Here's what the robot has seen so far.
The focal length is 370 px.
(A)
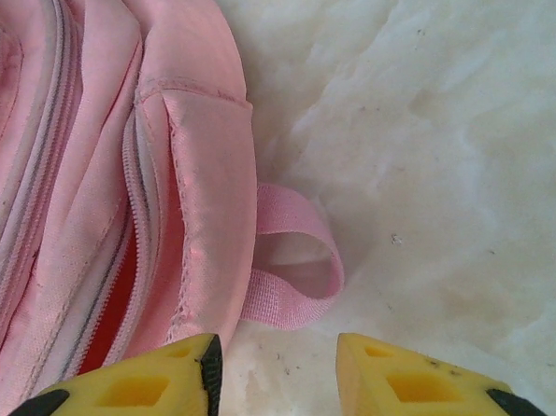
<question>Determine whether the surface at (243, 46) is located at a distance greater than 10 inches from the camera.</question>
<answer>no</answer>
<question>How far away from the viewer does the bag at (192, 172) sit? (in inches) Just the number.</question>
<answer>5.0</answer>
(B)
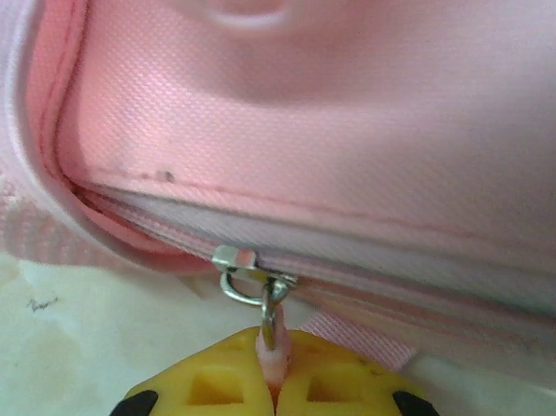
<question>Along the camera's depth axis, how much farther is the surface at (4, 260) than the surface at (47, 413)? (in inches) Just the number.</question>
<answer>1.4</answer>
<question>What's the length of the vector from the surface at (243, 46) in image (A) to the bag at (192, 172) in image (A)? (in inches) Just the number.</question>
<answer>4.1</answer>
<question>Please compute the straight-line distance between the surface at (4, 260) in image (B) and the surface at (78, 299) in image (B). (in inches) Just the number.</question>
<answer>1.4</answer>
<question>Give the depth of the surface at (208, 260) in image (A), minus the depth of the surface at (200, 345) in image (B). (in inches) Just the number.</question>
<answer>0.8</answer>
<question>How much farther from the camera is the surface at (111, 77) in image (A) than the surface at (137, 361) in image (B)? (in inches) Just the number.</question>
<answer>1.5</answer>
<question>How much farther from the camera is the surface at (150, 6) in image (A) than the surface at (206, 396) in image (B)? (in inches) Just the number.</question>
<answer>3.4</answer>
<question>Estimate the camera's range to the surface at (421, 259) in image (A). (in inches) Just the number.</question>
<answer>5.8</answer>
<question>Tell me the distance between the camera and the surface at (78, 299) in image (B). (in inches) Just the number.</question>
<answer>4.6</answer>
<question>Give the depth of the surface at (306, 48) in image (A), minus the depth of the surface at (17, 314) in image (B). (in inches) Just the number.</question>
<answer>2.7</answer>
